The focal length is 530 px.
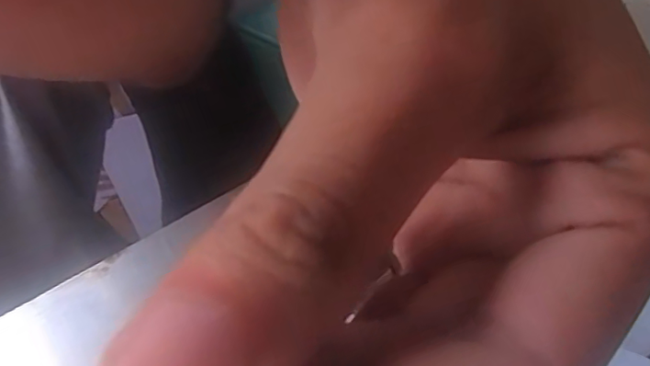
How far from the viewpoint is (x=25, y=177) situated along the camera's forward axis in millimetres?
436

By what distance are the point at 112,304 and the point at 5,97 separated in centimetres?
16.6

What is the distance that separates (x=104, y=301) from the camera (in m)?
0.328

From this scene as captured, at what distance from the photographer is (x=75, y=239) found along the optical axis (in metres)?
0.477

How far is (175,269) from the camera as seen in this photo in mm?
331

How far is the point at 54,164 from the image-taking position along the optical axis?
44.6cm

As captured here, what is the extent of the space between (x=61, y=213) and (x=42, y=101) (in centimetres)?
9.2

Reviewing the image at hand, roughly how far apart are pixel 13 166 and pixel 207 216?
0.178m

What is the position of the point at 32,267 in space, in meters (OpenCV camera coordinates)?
(-0.215, 0.066, 0.456)

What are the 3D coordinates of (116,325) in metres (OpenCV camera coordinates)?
(-0.112, 0.081, 0.322)

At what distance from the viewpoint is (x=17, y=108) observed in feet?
1.333

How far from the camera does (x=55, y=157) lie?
445 mm

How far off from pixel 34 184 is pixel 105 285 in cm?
14.8

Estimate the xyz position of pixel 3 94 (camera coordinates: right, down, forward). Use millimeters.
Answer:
(-200, -55, 398)

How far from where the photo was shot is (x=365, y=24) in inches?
2.69

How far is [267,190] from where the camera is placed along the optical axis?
6.4cm
